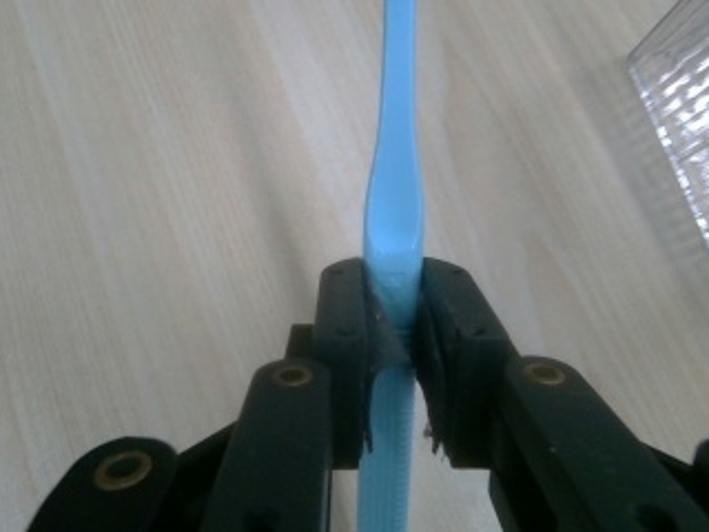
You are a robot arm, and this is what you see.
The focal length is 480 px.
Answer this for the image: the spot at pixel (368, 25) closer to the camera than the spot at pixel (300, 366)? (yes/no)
No.
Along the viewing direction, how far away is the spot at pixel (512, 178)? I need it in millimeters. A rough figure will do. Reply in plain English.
Maybe 183 mm.
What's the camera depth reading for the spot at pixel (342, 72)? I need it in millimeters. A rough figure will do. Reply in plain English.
I'd estimate 183 mm.
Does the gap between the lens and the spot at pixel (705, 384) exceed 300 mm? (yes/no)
No.
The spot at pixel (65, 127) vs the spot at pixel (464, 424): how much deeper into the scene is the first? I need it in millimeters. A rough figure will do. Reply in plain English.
It's 89 mm farther away.
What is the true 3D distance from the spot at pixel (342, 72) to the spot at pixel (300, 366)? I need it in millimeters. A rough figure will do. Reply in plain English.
142 mm or so.
